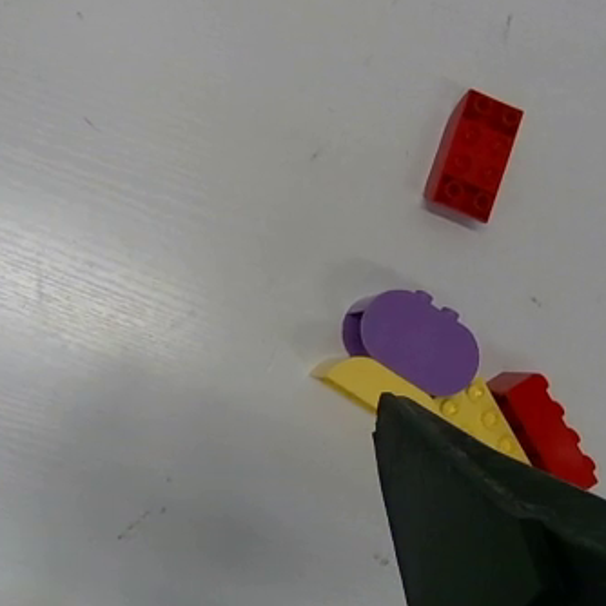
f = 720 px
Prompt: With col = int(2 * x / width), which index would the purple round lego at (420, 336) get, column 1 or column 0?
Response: column 1

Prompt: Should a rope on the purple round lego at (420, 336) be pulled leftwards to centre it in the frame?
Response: yes

